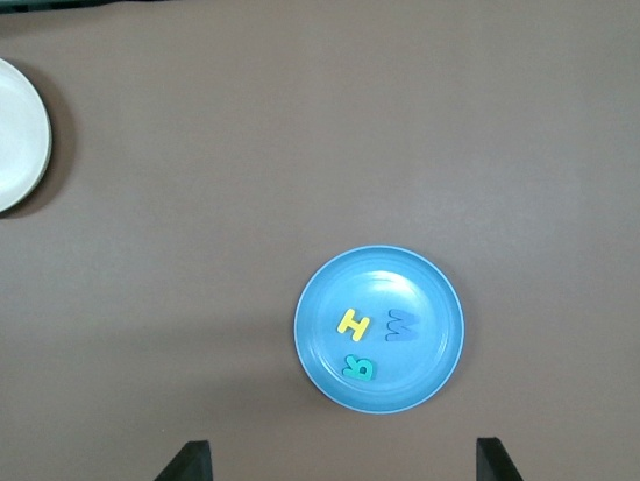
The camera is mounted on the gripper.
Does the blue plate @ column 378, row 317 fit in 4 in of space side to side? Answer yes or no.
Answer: no
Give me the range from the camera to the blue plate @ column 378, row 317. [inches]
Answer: 21.3
